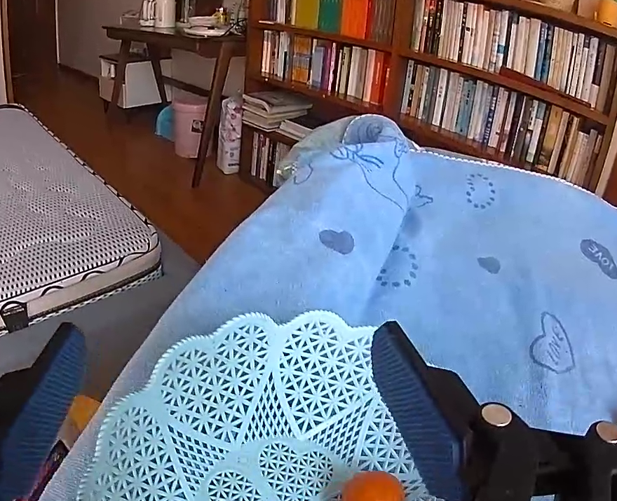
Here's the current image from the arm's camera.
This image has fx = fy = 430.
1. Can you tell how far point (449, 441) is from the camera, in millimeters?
around 80 millimeters
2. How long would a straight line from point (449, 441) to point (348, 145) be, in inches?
around 17.0 inches
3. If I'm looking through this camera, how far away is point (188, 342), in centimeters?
around 18.6 centimeters
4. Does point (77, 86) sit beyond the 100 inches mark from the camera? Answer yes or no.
yes
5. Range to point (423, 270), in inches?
around 16.7 inches
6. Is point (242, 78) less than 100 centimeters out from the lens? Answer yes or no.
no
